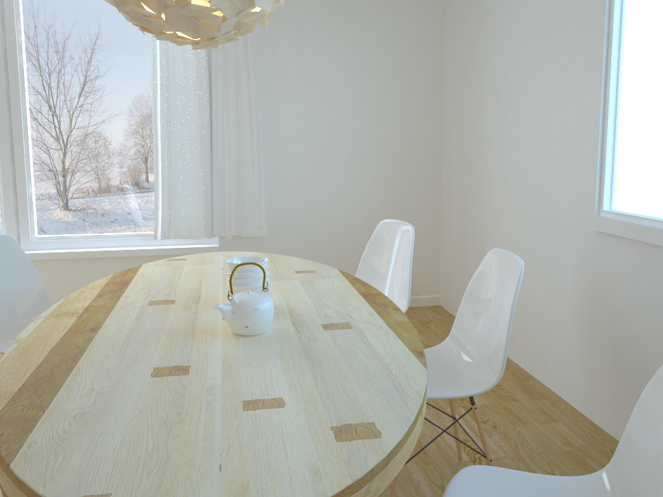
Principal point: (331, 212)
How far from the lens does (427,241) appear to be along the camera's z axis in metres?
4.46

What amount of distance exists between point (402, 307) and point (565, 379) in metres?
0.93

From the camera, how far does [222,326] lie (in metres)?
1.77

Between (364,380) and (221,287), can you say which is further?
(221,287)

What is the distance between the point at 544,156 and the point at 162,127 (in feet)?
8.12

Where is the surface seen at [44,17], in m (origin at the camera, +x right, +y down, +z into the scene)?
(-1.93, -1.32, 3.87)

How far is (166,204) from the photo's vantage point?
3986mm

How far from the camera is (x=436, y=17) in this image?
4.26m

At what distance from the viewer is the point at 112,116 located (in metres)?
4.02

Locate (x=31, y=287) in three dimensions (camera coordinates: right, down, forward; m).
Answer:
(-1.35, 0.34, 2.57)

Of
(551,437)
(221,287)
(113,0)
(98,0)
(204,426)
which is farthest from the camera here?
(98,0)

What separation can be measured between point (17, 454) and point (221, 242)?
3.15 m

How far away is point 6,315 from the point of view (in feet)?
7.91

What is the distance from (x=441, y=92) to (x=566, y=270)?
1.96 meters

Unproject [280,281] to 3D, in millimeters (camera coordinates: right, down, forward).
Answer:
(-207, 282, 2329)

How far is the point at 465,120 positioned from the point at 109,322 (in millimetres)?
2867

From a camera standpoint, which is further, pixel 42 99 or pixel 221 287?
pixel 42 99

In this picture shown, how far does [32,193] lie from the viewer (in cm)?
398

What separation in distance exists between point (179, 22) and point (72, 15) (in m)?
2.70

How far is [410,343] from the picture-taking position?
161 cm

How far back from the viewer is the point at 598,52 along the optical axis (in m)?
2.47

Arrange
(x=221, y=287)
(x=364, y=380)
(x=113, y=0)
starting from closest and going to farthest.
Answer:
(x=364, y=380) → (x=113, y=0) → (x=221, y=287)

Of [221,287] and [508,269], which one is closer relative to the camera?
[508,269]
